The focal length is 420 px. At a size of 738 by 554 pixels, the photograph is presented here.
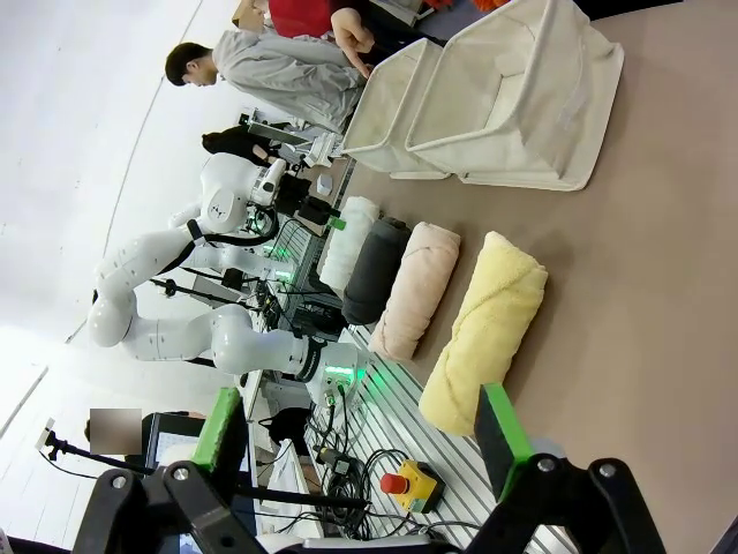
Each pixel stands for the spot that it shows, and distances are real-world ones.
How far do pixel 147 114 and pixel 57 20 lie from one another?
6.150 ft

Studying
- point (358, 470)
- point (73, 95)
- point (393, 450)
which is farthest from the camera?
point (73, 95)

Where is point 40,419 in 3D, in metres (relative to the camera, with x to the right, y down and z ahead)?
(-2.983, 1.193, 2.805)

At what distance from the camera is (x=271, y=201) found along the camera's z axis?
874mm

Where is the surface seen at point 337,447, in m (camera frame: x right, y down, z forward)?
(-0.093, 0.436, 1.088)

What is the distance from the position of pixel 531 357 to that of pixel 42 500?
3.35 m

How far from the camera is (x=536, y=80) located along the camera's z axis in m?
0.36

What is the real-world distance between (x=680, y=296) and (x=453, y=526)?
0.54 metres

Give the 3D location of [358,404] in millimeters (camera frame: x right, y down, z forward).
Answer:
(-35, 306, 1067)

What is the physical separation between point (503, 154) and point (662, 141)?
0.18 m

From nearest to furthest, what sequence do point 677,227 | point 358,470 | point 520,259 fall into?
point 677,227 → point 520,259 → point 358,470

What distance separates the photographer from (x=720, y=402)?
0.774 ft

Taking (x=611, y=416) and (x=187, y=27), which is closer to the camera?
(x=611, y=416)

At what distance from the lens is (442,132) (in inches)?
25.18

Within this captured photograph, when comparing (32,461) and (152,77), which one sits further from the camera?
(152,77)

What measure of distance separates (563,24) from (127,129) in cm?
483.5

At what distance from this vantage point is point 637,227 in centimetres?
35.7

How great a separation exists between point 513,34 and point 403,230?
398 mm

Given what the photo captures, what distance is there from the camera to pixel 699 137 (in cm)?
30.0

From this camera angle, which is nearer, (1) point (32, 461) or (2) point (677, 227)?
(2) point (677, 227)

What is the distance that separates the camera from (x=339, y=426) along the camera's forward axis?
1.10 meters

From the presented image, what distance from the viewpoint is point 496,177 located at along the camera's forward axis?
553 mm

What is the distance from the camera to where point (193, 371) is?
4.56 m
